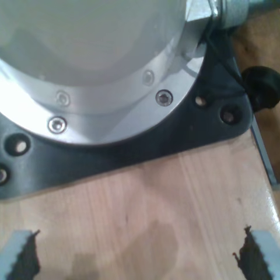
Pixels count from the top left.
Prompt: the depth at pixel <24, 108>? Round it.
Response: 17 cm.

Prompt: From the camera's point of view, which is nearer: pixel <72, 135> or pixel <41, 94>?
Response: Pixel <41, 94>.

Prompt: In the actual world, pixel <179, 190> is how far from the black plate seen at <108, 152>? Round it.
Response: 4 cm.

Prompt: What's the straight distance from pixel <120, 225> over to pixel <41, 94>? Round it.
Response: 9 cm.

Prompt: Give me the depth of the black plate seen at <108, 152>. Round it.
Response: 17 cm.

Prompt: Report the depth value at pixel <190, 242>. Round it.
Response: 18 cm.

